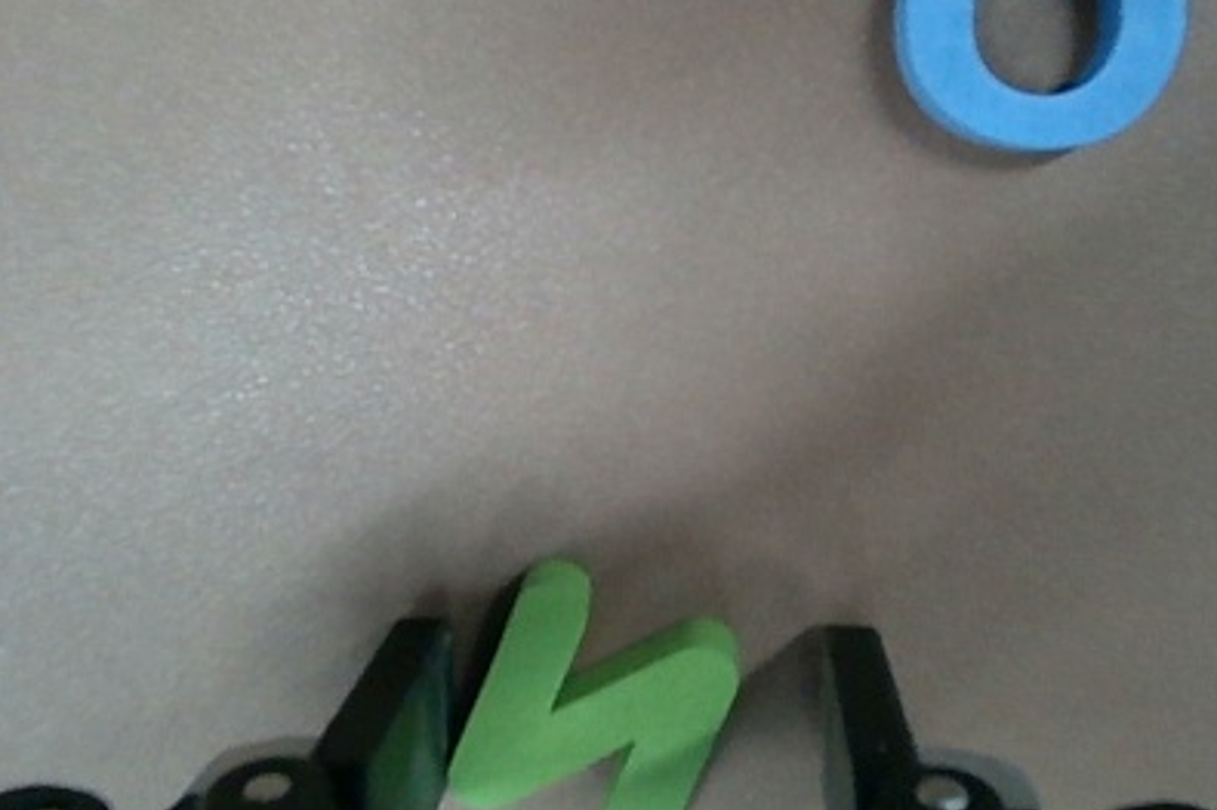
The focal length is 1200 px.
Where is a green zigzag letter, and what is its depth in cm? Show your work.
Pixel: (602, 728)
Opposite edges: (487, 673), (708, 759)
Size in pixels = √((708 − 487)² + (759 − 673)²) = 237 px
Actual size ≈ 3.0 cm
Distance = focal length × actual size ÷ size in pixels = 1200 × 3.0 ÷ 237 = 15.2 cm
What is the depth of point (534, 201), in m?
0.147
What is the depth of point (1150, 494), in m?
0.152
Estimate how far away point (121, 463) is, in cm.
15.1
